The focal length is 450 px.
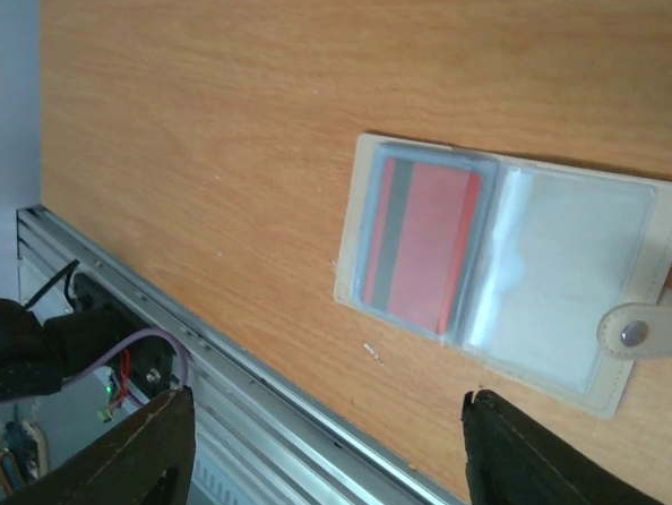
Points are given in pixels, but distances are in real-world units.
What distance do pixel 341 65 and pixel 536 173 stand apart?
5.14 inches

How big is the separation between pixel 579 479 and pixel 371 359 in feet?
0.733

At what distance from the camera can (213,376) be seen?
38.4 centimetres

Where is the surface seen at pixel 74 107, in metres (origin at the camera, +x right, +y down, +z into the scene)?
(-0.294, -0.163, 0.488)

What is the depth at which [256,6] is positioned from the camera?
29.9cm

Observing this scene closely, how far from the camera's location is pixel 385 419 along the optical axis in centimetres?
27.7

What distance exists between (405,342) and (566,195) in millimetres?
118

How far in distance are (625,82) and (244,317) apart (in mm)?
281

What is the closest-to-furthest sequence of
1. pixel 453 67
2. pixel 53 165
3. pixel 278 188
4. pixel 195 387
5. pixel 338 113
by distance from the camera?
pixel 453 67 → pixel 338 113 → pixel 278 188 → pixel 195 387 → pixel 53 165

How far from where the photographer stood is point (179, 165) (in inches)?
14.89

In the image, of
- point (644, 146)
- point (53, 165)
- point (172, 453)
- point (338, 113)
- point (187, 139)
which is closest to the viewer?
point (172, 453)

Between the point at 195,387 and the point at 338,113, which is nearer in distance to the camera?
the point at 338,113

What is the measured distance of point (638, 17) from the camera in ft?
0.574

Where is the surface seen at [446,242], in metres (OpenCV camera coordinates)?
(0.056, -0.005, 0.227)

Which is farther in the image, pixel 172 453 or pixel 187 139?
pixel 187 139

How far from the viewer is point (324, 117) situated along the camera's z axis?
0.905ft

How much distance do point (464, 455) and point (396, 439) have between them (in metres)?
0.044

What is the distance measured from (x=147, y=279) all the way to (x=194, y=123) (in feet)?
0.554

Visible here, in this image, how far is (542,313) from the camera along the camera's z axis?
20.6 centimetres

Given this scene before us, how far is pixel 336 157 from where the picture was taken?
10.77 inches

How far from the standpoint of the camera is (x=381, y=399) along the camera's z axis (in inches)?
10.89

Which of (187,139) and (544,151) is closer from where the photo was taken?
(544,151)

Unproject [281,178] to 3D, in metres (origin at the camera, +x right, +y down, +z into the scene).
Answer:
(-0.038, -0.051, 0.305)
